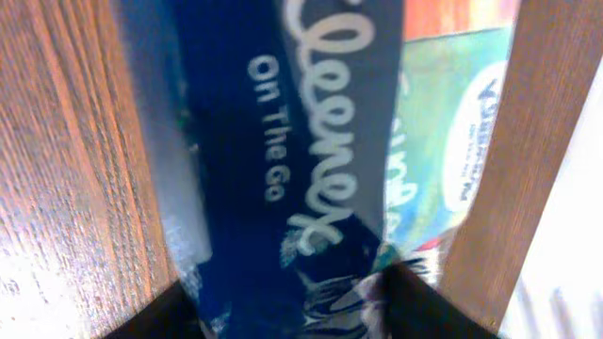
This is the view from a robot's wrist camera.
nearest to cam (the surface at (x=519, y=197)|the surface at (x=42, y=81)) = the surface at (x=42, y=81)
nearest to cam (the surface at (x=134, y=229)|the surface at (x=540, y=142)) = the surface at (x=134, y=229)
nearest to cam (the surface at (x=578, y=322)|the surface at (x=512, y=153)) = the surface at (x=512, y=153)
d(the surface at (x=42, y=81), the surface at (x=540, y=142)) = 0.229m
